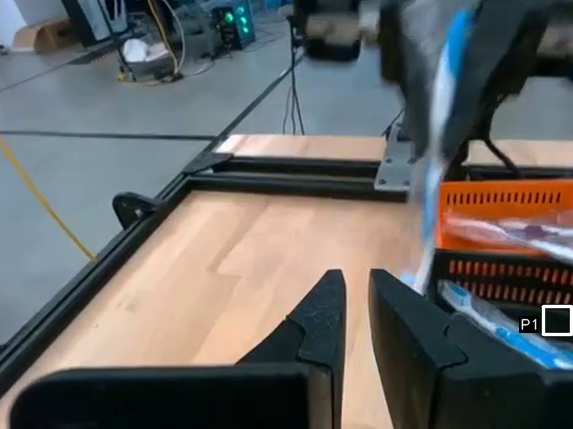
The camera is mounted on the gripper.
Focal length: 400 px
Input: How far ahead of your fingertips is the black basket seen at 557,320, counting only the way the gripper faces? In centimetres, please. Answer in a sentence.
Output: The along-axis distance from the fingertips to the black basket seen at 557,320 works out to 18.6 cm.
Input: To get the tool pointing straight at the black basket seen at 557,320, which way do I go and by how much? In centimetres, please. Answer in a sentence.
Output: The in-plane displacement between the gripper axis and the black basket seen at 557,320 amounts to 19.5 cm to the right and 14.3 cm down.
